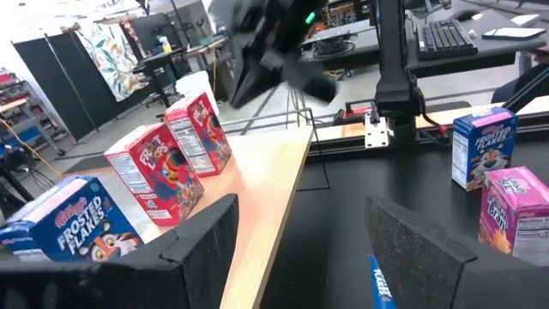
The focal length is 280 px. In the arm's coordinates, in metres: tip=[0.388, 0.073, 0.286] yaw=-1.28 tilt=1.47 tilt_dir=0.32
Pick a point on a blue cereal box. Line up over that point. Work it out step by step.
Blue cereal box: pixel (485, 130)
Going straight down, the gripper lands: below the image
Offset right in the image ≈ 0.266 m
Offset up in the image ≈ 0.297 m
Image right, in the arm's axes = (cos(yaw), sin(yaw)) = (cos(-1.28), sin(-1.28)) = (0.287, -0.958)
Image up, in the arm's axes = (-sin(yaw), cos(yaw)) = (0.958, 0.287)
Move = offset right · image right + offset up · image up = 0.266 · (0.287, -0.958) + 0.297 · (0.958, 0.287) = (0.361, -0.170) m
Goal = tip + move = (0.388, 0.073) + (0.361, -0.170) = (0.749, -0.097) m
Distance to move = √(0.361² + (-0.170)²) = 0.399 m
Lined up before the move (within 0.02 m)? 0.399 ≥ 0.02, so no
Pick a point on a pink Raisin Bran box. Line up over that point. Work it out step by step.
Pink Raisin Bran box: pixel (513, 232)
Going straight down, the gripper lands: below the image
Offset right in the image ≈ 0.190 m
Offset up in the image ≈ 0.132 m
Image right, in the arm's axes = (cos(yaw), sin(yaw)) = (cos(-1.28), sin(-1.28)) = (0.287, -0.958)
Image up, in the arm's axes = (-sin(yaw), cos(yaw)) = (0.958, 0.287)
Move = offset right · image right + offset up · image up = 0.190 · (0.287, -0.958) + 0.132 · (0.958, 0.287) = (0.181, -0.144) m
Goal = tip + move = (0.388, 0.073) + (0.181, -0.144) = (0.569, -0.071) m
Distance to move = √(0.181² + (-0.144)²) = 0.231 m
Lined up before the move (within 0.02 m)? 0.231 ≥ 0.02, so no
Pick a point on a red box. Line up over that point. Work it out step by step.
Red box: pixel (146, 157)
Going straight down, the gripper lands: below the image
Offset right in the image ≈ -0.181 m
Offset up in the image ≈ 0.204 m
Image right, in the arm's axes = (cos(yaw), sin(yaw)) = (cos(-1.28), sin(-1.28)) = (0.287, -0.958)
Image up, in the arm's axes = (-sin(yaw), cos(yaw)) = (0.958, 0.287)
Move = offset right · image right + offset up · image up = -0.181 · (0.287, -0.958) + 0.204 · (0.958, 0.287) = (0.143, 0.232) m
Goal = tip + move = (0.388, 0.073) + (0.143, 0.232) = (0.531, 0.305) m
Distance to move = √(0.143² + 0.232²) = 0.273 m
Lined up before the move (within 0.02 m)? 0.273 ≥ 0.02, so no
